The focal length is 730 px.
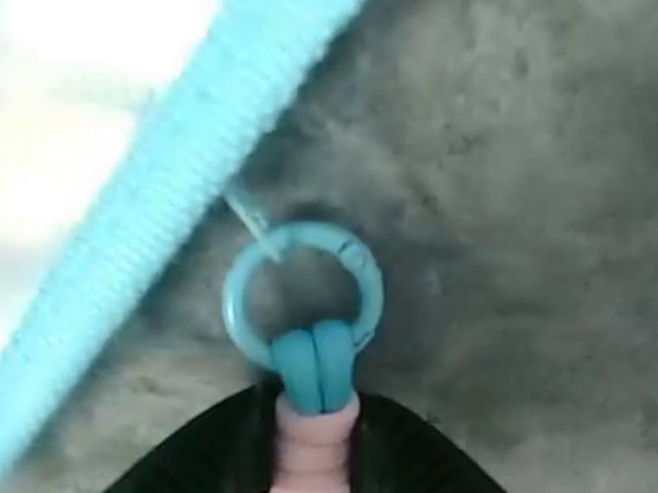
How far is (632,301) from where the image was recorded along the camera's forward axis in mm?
110

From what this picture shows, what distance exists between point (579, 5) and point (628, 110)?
1.6cm

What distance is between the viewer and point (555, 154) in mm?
104

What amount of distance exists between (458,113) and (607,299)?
37 millimetres

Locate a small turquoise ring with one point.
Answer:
[299,296]

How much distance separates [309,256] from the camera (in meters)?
0.12

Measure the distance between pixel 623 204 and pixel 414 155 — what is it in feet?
0.10

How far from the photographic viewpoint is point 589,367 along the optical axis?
0.12 m

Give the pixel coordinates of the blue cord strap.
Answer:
[312, 367]

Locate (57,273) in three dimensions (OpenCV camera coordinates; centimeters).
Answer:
(-4.2, 0.4, 11.7)

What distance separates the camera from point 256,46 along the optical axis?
101 millimetres

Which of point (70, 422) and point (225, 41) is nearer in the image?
point (225, 41)

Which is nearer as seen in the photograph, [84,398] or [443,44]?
[443,44]

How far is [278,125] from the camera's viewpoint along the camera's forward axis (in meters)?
0.11

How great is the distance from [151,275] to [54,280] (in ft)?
0.05

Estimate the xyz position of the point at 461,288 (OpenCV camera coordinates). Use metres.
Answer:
(0.021, 0.007, 0.112)

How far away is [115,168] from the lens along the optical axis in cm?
11.2

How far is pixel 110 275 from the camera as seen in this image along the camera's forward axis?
114 millimetres
